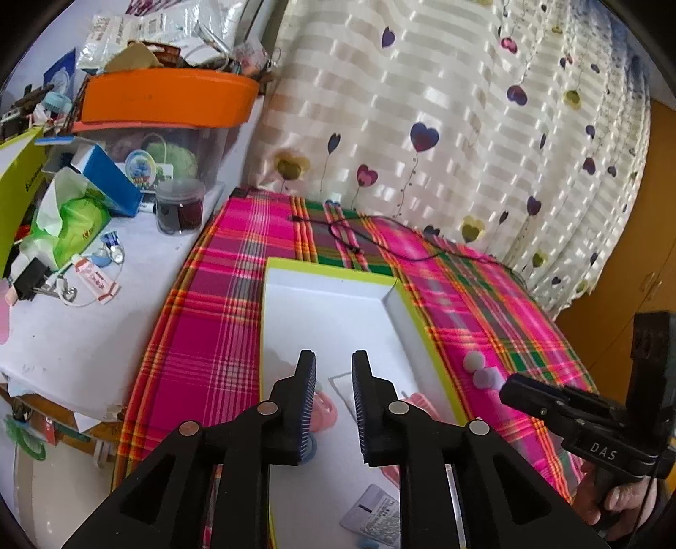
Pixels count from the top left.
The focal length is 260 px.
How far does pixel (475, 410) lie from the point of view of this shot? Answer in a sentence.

Pixel (475, 410) sits about 222 millimetres away.

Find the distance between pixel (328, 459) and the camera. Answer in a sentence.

That's 151 millimetres.

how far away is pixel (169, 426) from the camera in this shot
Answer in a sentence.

That's 131 millimetres.

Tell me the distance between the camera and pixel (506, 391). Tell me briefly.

Maybe 149 millimetres.

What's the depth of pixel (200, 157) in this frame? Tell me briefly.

316 millimetres.

